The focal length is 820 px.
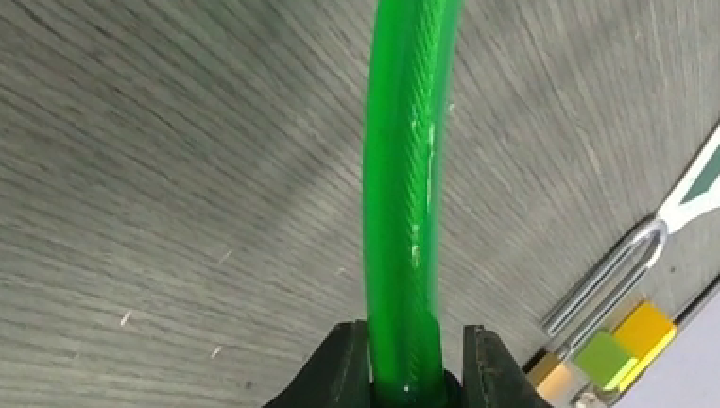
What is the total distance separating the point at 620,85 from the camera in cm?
25.0

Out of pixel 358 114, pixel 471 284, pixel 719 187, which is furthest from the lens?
pixel 719 187

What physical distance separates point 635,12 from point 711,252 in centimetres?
37.4

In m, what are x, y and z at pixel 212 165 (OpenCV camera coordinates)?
(-0.026, -0.007, 0.148)

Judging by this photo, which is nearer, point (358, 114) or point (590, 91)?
point (358, 114)

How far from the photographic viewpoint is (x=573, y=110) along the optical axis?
23.6 cm

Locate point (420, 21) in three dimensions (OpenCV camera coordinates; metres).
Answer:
(0.008, -0.024, 0.111)

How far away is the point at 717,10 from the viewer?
0.862ft

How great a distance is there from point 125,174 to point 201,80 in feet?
0.065

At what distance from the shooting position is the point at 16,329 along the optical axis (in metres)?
0.141

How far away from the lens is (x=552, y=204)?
27.5cm

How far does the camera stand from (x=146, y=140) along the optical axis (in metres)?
0.133

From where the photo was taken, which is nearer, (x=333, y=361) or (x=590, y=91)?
(x=333, y=361)

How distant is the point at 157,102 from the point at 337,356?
0.048m

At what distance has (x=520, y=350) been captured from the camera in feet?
1.218

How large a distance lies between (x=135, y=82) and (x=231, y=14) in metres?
0.018

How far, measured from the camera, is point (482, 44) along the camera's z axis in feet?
0.596
